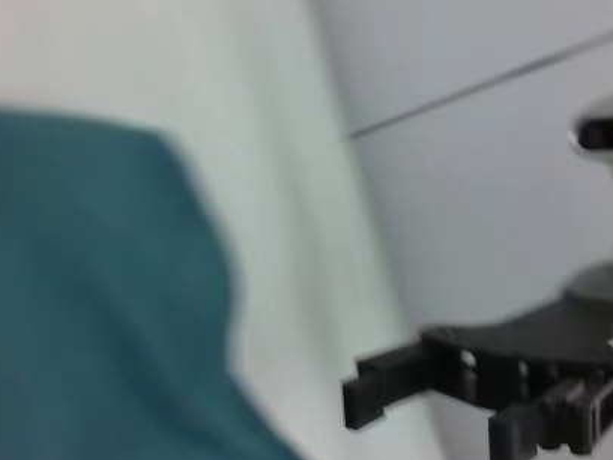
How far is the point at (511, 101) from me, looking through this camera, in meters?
Approx. 0.866 m
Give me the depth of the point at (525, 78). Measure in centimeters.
Approx. 86.1 cm
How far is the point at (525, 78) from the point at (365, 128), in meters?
Approx. 0.154 m
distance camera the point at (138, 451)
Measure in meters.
Approx. 0.337 m
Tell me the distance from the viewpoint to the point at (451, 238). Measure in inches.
Approx. 34.9 in
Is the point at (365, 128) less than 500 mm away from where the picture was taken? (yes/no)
No
